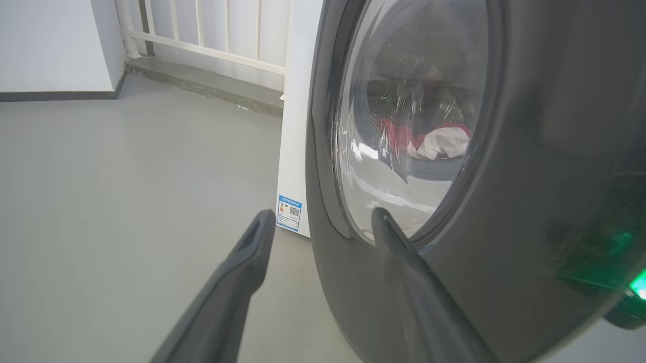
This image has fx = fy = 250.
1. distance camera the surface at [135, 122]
Its depth is about 93.2 centimetres.
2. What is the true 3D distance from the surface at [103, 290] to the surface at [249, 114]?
Roughly 91.3 centimetres in a straight line.
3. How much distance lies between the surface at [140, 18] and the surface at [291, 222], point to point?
roughly 130.1 centimetres
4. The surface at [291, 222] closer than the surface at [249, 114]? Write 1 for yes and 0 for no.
1
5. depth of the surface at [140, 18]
Roughly 111.3 centimetres from the viewpoint.
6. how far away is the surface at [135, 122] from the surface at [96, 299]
About 74.2 centimetres, straight-line.
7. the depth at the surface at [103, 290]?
Close to 46.7 centimetres.
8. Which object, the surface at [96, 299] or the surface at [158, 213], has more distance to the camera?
It would be the surface at [158, 213].
